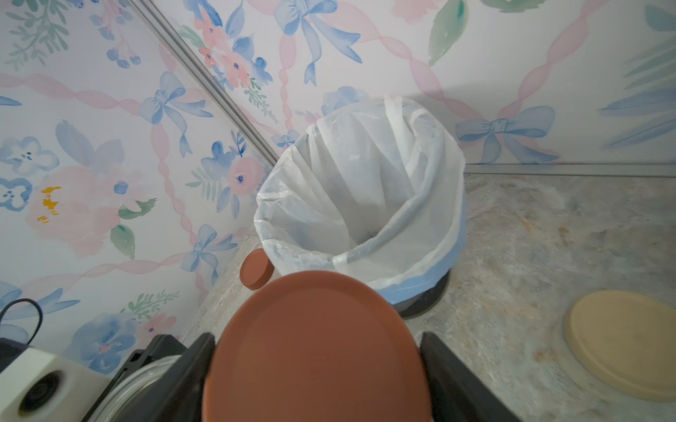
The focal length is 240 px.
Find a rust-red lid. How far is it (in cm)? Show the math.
Position in the image: (318, 356)
Edge pixels: (216, 346), (416, 346)
Size in the image = 416 − 216 = 200 px
True size ≈ 7.3 cm
Distance from the camera = focal length × true size ÷ size in the image = 240 × 7.3 ÷ 200 = 8.8 cm
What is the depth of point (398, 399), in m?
0.080
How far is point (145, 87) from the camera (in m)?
0.604
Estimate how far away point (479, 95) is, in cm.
41.4
